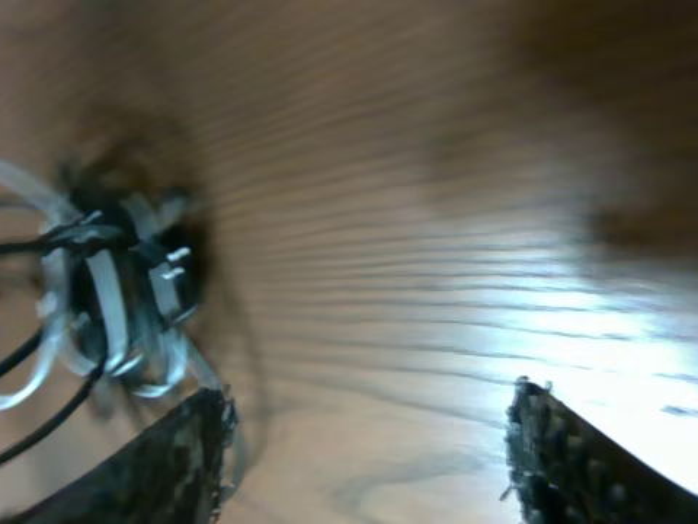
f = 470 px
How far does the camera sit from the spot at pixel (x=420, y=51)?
12.3cm

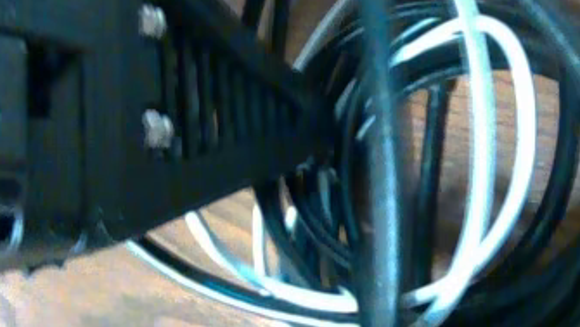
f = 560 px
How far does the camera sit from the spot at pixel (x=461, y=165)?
14.3cm

